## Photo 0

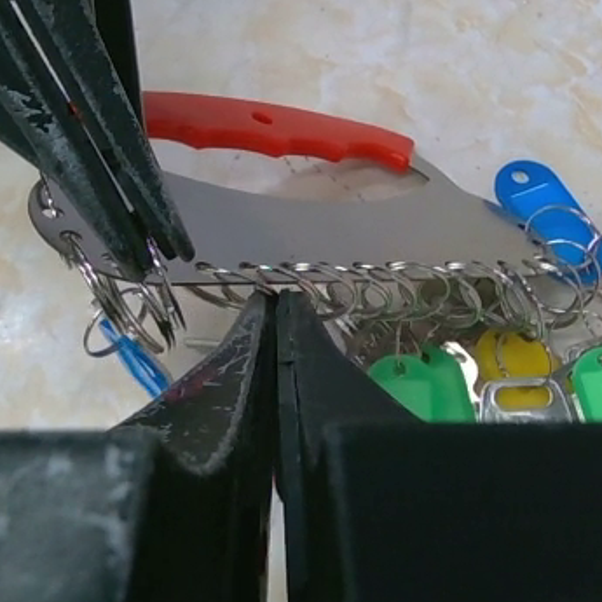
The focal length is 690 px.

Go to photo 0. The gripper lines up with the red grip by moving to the left.
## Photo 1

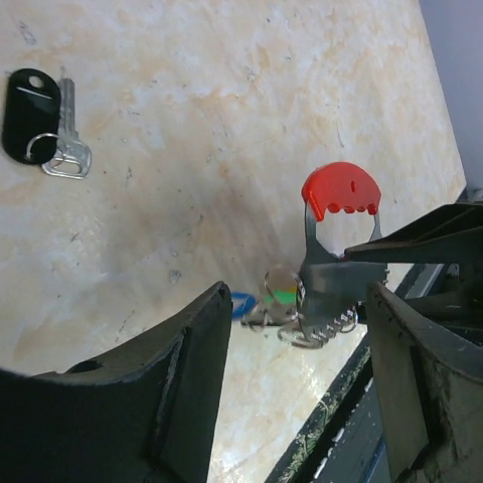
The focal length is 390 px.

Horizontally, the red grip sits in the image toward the right.
